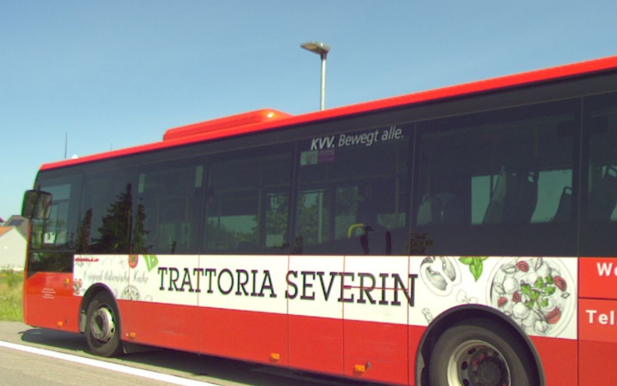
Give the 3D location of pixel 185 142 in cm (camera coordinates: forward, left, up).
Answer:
(833, 157, 63)

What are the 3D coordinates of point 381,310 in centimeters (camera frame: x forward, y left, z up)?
(582, -68, -106)

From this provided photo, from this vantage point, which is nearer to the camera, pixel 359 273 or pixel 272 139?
pixel 359 273

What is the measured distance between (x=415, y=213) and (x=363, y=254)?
65cm

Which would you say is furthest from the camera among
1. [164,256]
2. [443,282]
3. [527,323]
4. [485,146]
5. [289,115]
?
[164,256]

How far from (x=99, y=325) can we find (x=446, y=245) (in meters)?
5.87

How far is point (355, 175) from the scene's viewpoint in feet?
29.2

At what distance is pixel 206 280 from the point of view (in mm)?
7595

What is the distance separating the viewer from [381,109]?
20.2 ft

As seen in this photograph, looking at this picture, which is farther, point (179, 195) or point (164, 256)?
point (179, 195)

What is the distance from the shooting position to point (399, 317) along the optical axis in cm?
564

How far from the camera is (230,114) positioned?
7.95m

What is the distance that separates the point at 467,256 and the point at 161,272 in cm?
438

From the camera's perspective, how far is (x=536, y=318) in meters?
4.82

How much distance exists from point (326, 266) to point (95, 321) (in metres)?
4.49

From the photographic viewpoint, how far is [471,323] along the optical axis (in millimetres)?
5957

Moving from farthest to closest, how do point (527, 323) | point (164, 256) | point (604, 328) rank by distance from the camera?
point (164, 256)
point (527, 323)
point (604, 328)

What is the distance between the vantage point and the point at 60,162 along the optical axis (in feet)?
34.6

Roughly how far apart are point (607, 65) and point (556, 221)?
3.92 feet

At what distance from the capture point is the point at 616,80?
4.70m

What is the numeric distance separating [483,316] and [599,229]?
135 cm

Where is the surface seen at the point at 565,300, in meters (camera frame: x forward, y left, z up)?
(4.68, -1.94, -0.79)
